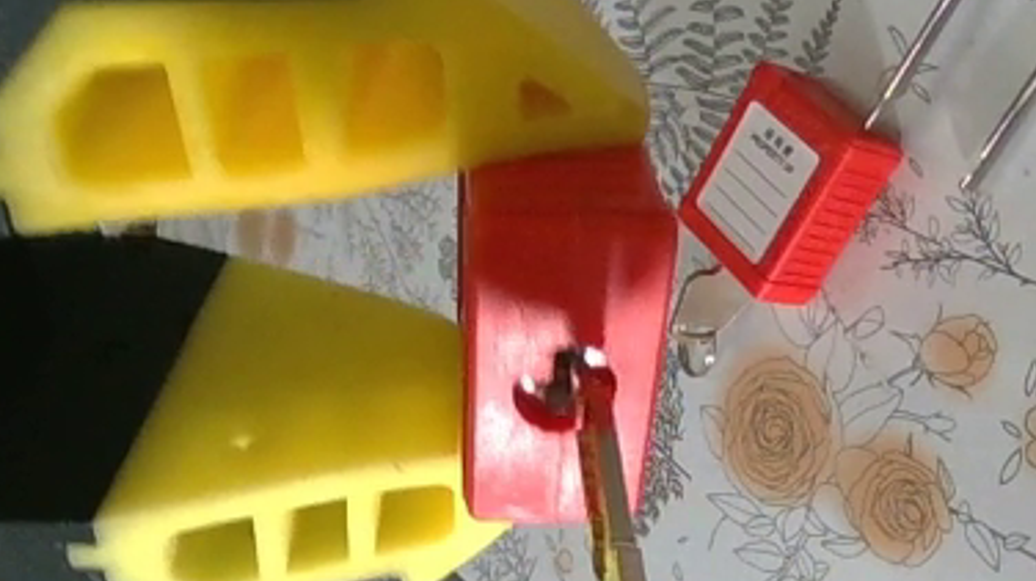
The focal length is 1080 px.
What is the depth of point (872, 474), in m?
0.259
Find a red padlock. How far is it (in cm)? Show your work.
Position in the image: (563, 232)
Edge pixels: (464, 334), (665, 334)
Span in the image = 665 − 464 = 201 px
True span ≈ 2.0 cm
Depth = focal length × true span / span in the image = 1080 × 2.0 / 201 = 10.7 cm
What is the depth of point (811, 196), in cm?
24.5
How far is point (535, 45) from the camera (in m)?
0.104
